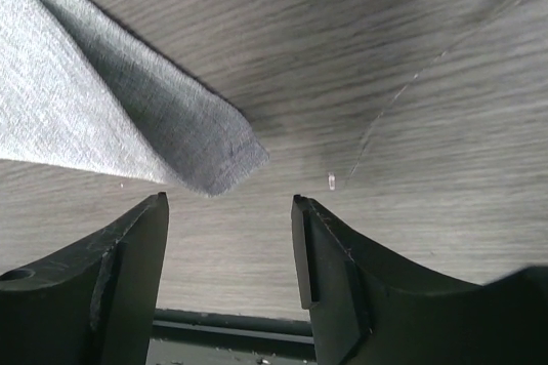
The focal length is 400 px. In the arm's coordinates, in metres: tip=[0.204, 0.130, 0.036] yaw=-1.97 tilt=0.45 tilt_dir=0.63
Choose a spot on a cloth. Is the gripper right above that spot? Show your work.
Cloth: pixel (24, 75)
Spot straight below the gripper: (244, 185)
Gap right in the image: about -0.114 m
Gap up in the image: about 0.023 m
Image right, in the arm's axes = (cos(yaw), sin(yaw)) = (cos(-1.97), sin(-1.97)) = (-0.389, -0.921)
Image up, in the arm's axes = (-sin(yaw), cos(yaw)) = (0.921, -0.389)
Move = gap right * image right + gap up * image up = -0.114 * (-0.389, -0.921) + 0.023 * (0.921, -0.389) = (0.066, 0.096) m
Target = tip + move = (0.204, 0.130) + (0.066, 0.096) = (0.270, 0.226) m
Length of the move = sqrt(0.066^2 + 0.096^2) = 0.116 m
Lined up (within 0.02 m)? 0.116 >= 0.02, so no
